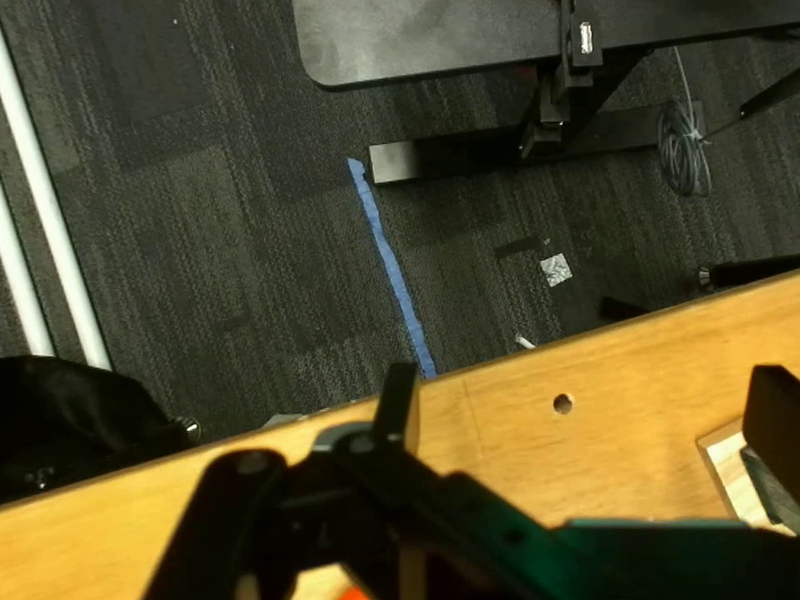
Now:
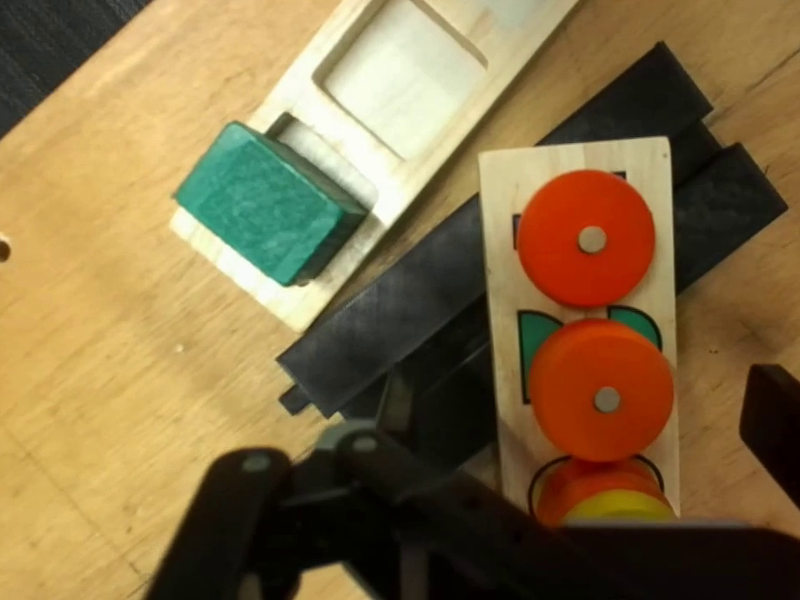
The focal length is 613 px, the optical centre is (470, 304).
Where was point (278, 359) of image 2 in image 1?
hidden
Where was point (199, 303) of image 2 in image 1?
[679, 496]
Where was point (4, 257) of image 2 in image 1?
[566, 411]
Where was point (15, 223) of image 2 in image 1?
[583, 392]
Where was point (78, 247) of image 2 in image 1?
[617, 426]
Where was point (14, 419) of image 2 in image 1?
hidden
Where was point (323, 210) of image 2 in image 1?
out of view
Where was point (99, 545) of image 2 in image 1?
out of view
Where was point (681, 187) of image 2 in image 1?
out of view
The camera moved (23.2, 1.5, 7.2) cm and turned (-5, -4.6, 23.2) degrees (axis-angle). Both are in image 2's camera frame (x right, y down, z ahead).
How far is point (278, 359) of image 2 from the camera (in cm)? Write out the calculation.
In image 1: hidden, so can't triangulate
Estimated depth ≈ 19.2 cm
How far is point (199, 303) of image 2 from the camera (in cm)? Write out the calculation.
In image 1: (679, 496)
Lens distortion: small
Without the rotation = (679, 496) rotated by (5, 4.6, -23.2) degrees = (780, 337)
Shift in x = 780 − 199 = 581 px
Pixels from centre = 780 − 470 = 310 px
Depth = (focal length × move right − pixels from centre × move ahead) ÷ shift = (613 × 23.2 − 310 × 7.2) ÷ 581 = (14221.6 − 2232) ÷ 581 = 11989.6 ÷ 581 = 20.6 cm
